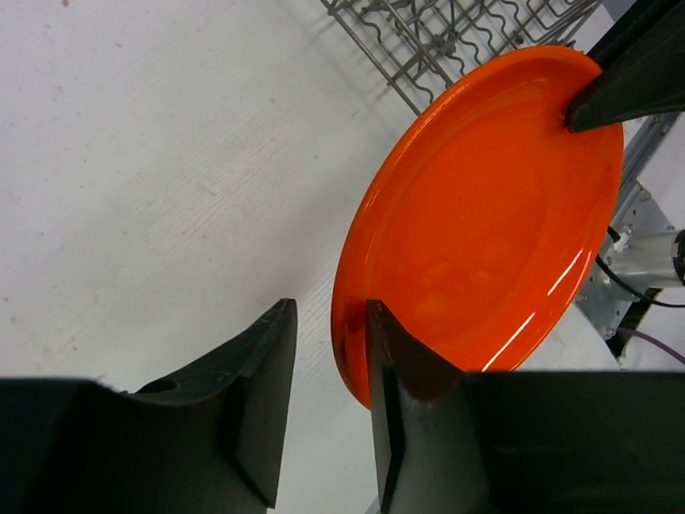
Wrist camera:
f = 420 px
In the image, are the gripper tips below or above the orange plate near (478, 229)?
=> The gripper tips appear below the orange plate near (478, 229) in the image.
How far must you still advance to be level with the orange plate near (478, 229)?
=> About 3.8 centimetres.
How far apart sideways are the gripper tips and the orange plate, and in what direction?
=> My estimate is 6.1 centimetres right.
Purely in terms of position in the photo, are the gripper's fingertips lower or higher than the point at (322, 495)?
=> The gripper's fingertips are higher in the photo.
